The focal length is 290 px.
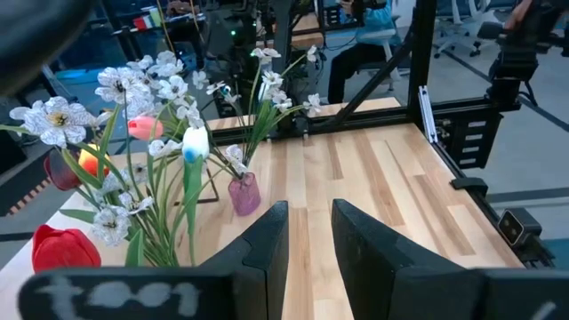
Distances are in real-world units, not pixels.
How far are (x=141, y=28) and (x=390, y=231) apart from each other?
4852 mm

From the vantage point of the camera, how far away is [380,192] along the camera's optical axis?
608 mm

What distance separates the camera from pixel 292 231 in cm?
55.5

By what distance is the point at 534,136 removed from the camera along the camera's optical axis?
2122mm

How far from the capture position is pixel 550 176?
178.0 cm

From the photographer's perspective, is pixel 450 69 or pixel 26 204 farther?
pixel 450 69

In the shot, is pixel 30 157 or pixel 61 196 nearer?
pixel 61 196

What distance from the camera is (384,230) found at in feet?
0.252

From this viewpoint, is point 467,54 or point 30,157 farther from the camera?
point 467,54

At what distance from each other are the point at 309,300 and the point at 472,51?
436.8 cm

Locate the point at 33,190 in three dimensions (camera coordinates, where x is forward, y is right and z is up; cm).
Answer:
(224.9, -200.1, -22.2)

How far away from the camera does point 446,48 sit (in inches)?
147.27

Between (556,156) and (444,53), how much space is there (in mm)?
2337

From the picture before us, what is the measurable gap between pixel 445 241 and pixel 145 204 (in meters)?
0.471

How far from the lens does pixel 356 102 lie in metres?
0.801

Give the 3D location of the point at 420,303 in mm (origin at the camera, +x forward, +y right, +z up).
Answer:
(49, 23, -24)

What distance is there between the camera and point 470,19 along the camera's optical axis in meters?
3.522
